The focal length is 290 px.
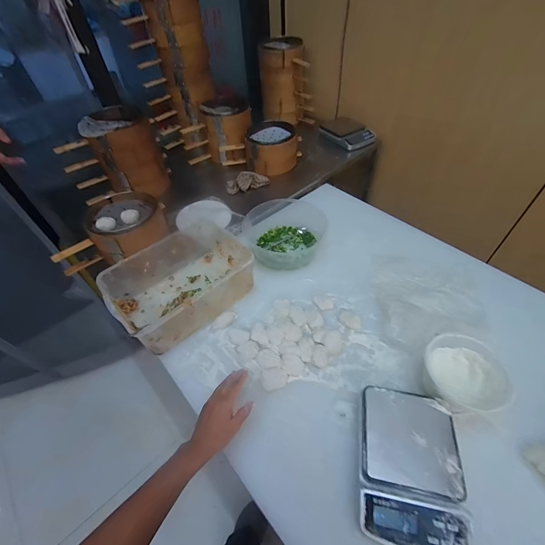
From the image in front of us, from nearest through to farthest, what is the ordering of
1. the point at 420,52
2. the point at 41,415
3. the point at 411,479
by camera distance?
the point at 411,479
the point at 420,52
the point at 41,415

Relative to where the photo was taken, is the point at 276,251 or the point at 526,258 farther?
the point at 526,258

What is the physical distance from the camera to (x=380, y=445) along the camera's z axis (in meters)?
0.479

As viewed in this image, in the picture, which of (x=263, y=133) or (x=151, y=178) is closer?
(x=151, y=178)

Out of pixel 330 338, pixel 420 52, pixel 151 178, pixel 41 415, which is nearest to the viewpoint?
pixel 330 338

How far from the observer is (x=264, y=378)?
58.9 centimetres

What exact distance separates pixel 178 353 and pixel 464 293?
712 millimetres

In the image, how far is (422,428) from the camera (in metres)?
0.488

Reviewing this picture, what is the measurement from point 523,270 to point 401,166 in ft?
2.178

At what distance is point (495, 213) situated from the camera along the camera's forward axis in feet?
3.706

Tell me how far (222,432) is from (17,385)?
163.5 cm

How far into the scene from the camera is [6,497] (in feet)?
4.978

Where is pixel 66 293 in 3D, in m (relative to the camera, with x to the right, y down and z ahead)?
(-1.228, 0.124, 1.702)

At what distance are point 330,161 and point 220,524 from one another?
1.487 meters

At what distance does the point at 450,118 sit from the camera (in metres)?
1.142

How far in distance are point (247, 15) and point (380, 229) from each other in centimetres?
129.0

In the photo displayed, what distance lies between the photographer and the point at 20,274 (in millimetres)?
1489

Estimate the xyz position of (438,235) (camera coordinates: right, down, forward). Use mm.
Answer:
(796, -179, 1372)

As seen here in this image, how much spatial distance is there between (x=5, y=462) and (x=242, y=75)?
2.428 meters

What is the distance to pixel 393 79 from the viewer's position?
1.186m

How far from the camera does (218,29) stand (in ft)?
4.179

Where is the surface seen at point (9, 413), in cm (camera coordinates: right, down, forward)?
(-137.0, 73.6, 148.6)
